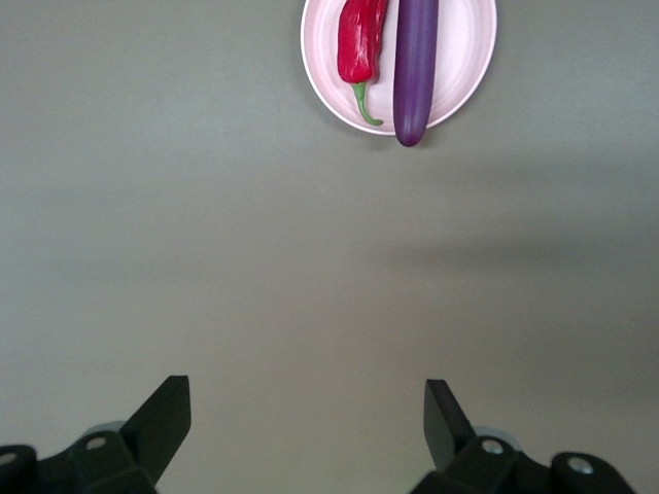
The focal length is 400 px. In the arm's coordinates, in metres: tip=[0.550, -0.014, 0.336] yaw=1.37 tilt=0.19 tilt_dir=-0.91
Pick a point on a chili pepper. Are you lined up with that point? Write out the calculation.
Chili pepper: pixel (362, 15)
Spot straight below the gripper: (358, 238)
Gap right in the picture ≈ 0.008 m
Gap up in the picture ≈ 0.234 m
Picture right, in the arm's axes = (cos(yaw), sin(yaw)) = (cos(1.37), sin(1.37)) = (0.199, 0.980)
Picture up, in the arm's axes = (-sin(yaw), cos(yaw)) = (-0.980, 0.199)
Move = gap right · picture right + gap up · picture up = 0.008 · (0.199, 0.980) + 0.234 · (-0.980, 0.199) = (-0.228, 0.054) m
New position = tip + move = (0.550, -0.014) + (-0.228, 0.054) = (0.322, 0.040) m
Length of the move = √((-0.228)² + 0.054²) = 0.234 m
Lined up (within 0.02 m)? 0.234 ≥ 0.02, so no
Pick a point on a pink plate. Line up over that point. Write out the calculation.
Pink plate: pixel (467, 21)
Spot straight below the gripper: (358, 238)
Gap right in the picture ≈ 0.115 m
Gap up in the picture ≈ 0.235 m
Picture right, in the arm's axes = (cos(yaw), sin(yaw)) = (cos(1.37), sin(1.37)) = (0.199, 0.980)
Picture up, in the arm's axes = (-sin(yaw), cos(yaw)) = (-0.980, 0.199)
Move = gap right · picture right + gap up · picture up = 0.115 · (0.199, 0.980) + 0.235 · (-0.980, 0.199) = (-0.207, 0.159) m
New position = tip + move = (0.550, -0.014) + (-0.207, 0.159) = (0.343, 0.145) m
Length of the move = √((-0.207)² + 0.159²) = 0.261 m
Already lined up (within 0.02 m)? 0.261 ≥ 0.02, so no
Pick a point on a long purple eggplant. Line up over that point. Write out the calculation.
Long purple eggplant: pixel (417, 82)
Spot straight below the gripper: (358, 238)
Gap right in the picture ≈ 0.063 m
Gap up in the picture ≈ 0.169 m
Picture right, in the arm's axes = (cos(yaw), sin(yaw)) = (cos(1.37), sin(1.37)) = (0.199, 0.980)
Picture up, in the arm's axes = (-sin(yaw), cos(yaw)) = (-0.980, 0.199)
Move = gap right · picture right + gap up · picture up = 0.063 · (0.199, 0.980) + 0.169 · (-0.980, 0.199) = (-0.153, 0.095) m
New position = tip + move = (0.550, -0.014) + (-0.153, 0.095) = (0.397, 0.081) m
Length of the move = √((-0.153)² + 0.095²) = 0.180 m
Already lined up (within 0.02 m)? 0.180 ≥ 0.02, so no
